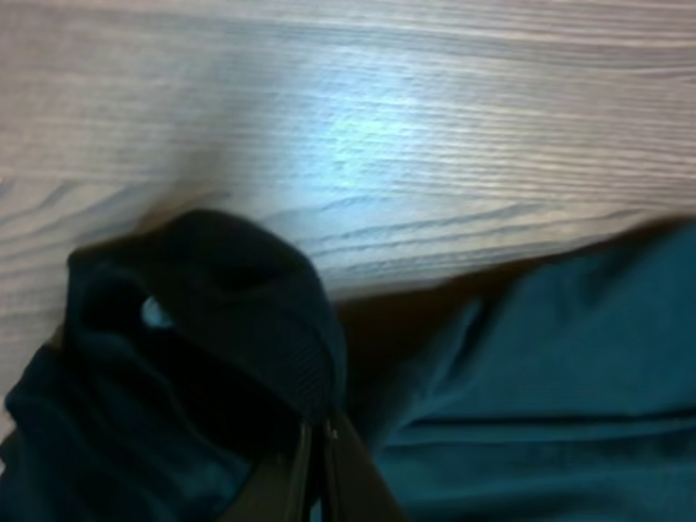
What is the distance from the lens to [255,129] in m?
0.260

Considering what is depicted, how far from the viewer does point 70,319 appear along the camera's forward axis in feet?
0.801

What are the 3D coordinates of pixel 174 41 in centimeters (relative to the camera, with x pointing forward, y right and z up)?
(24.4, -9.2, 11.7)

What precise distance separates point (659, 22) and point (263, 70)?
9.42 inches

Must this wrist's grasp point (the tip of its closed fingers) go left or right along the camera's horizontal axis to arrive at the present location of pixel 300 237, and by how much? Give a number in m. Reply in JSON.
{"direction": "left", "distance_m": 0.021}

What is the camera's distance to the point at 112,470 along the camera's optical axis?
0.769ft

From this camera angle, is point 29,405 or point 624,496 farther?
point 624,496

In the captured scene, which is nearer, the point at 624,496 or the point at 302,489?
the point at 302,489

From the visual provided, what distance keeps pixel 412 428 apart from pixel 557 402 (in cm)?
10.1

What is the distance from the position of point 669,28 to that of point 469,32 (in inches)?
5.00

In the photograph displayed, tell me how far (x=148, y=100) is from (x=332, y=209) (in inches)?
4.60

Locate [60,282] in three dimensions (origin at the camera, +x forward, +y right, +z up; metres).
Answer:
(0.254, -0.162, -0.012)

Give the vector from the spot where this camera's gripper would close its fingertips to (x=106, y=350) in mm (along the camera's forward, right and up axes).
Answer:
(142, -119, -12)

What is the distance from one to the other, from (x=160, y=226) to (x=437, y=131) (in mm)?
168

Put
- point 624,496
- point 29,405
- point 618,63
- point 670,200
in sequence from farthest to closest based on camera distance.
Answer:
point 624,496
point 670,200
point 618,63
point 29,405

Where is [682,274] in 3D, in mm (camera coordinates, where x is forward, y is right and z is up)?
(320, 219, -9)

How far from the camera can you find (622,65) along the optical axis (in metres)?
0.293

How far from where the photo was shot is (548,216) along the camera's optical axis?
0.301m

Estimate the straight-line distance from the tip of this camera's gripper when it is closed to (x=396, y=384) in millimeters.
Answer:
194

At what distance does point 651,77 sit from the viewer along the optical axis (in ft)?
0.976

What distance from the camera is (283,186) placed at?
0.268 metres

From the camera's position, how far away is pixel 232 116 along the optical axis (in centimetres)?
25.7

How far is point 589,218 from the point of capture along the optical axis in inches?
12.05

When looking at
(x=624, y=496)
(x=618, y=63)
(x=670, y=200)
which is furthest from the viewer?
(x=624, y=496)

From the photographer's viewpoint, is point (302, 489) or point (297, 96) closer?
point (302, 489)

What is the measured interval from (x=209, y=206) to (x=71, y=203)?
0.074m

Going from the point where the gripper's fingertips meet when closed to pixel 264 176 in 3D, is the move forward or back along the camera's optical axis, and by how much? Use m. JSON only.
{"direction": "forward", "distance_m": 0.170}
